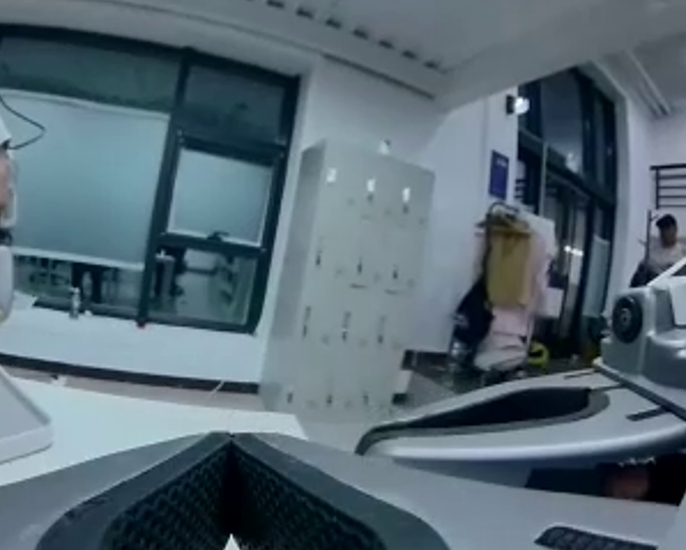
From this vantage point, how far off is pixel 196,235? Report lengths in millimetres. 2451 mm.
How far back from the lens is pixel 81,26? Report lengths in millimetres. 1715 mm.
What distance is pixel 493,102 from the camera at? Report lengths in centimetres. 344.9 cm.
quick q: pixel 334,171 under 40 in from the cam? No.
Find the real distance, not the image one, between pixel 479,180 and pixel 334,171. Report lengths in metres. 1.915 m.
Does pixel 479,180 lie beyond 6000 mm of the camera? No.
